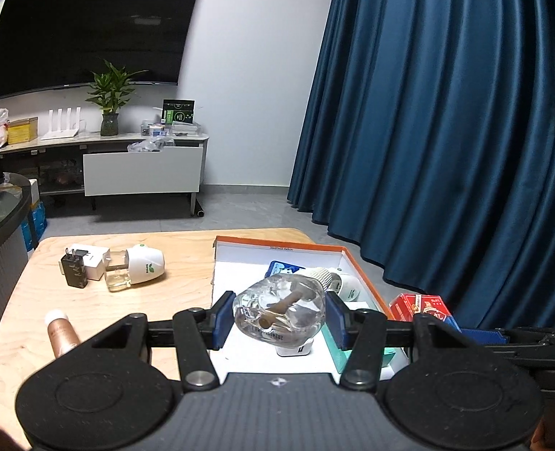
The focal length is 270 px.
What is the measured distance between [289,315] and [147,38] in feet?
5.535

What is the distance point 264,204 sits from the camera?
6.065 ft

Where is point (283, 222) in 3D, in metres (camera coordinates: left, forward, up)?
(-0.037, 1.641, 0.018)

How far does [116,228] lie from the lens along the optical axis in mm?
1192

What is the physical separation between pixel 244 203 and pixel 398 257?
41.55 inches

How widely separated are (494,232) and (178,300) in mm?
989

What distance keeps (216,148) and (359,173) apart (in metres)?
0.927

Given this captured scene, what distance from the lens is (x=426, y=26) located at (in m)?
0.878

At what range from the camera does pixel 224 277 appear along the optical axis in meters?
0.405

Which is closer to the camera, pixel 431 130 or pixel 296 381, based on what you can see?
pixel 296 381

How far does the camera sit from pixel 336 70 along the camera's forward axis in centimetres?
146.3

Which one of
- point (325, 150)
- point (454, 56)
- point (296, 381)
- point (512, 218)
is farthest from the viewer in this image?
point (325, 150)

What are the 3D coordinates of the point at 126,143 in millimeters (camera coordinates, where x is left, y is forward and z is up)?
(747, 1149, 415)

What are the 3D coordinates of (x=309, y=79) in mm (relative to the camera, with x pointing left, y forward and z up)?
(-218, 1669, 1016)

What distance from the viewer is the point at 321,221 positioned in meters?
1.696

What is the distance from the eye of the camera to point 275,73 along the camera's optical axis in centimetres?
157.9

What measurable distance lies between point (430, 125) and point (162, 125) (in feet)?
4.348

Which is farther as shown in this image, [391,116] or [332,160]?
[332,160]

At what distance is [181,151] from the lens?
1.191 m

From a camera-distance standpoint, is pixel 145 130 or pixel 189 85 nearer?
pixel 145 130

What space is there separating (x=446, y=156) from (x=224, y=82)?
1.324m

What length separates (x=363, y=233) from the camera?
1432 millimetres

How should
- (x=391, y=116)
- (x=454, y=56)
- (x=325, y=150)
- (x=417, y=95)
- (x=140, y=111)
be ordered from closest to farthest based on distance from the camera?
(x=454, y=56) → (x=417, y=95) → (x=391, y=116) → (x=140, y=111) → (x=325, y=150)
